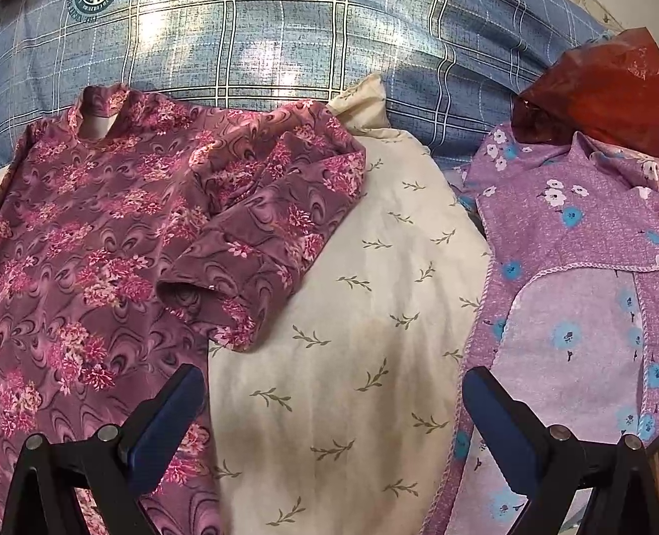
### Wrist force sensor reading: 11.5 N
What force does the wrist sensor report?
11.5 N

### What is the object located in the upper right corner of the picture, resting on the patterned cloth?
It appears to be a shiny, reddish-brown plastic bag.

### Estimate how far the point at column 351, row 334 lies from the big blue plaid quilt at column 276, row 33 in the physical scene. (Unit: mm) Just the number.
379

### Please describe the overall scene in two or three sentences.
Several patterned textiles are laid out side by side, including a dark purple garment with pink flowers, a cream cloth with small leafy sprigs and a purple cloth with blue and white flowers. A blue plaid fabric lies behind them, with a reddish-brown plastic bag near the right. The two jaws of a black gripper extend into view from the bottom.

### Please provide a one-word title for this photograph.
Fabrics

